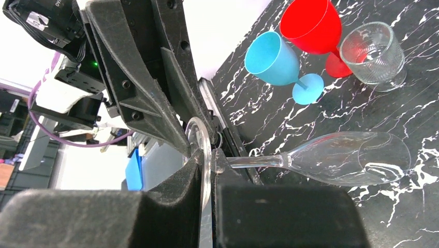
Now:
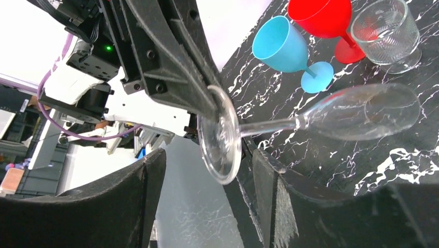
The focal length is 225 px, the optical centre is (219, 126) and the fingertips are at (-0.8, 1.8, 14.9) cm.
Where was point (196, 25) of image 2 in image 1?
[186, 55]
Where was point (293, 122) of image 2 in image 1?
[276, 160]
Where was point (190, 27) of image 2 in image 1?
[180, 57]
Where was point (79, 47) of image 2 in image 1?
[67, 63]
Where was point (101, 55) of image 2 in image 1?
[88, 72]
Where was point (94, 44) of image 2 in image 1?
[81, 62]
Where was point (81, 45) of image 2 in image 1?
[69, 62]
